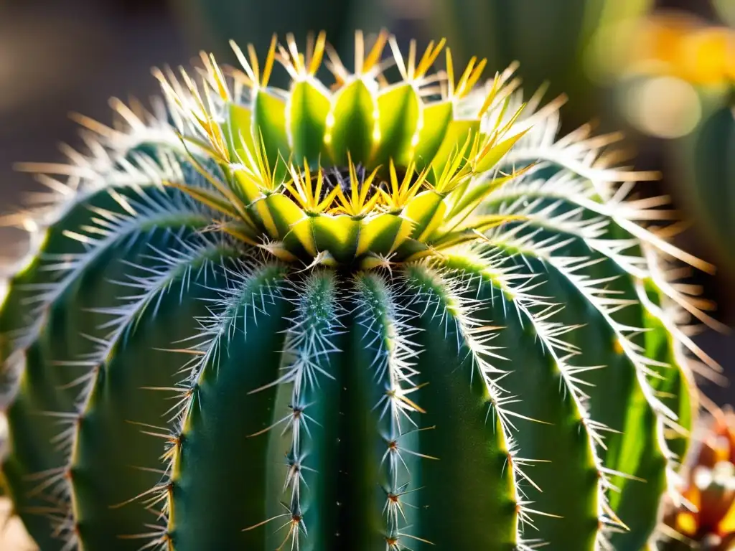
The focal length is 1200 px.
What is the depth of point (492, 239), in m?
0.32
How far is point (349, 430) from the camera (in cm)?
28.7
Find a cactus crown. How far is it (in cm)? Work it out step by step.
Pixel: (349, 150)
Endpoints: (185, 141), (502, 156)
Size in pixels = √((502 - 185)² + (156 - 141)²) = 317 px
Actual size ≈ 8.5 cm
Distance = focal length × actual size / size in pixels = 1200 × 8.5 / 317 = 32.2 cm
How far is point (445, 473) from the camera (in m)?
0.29
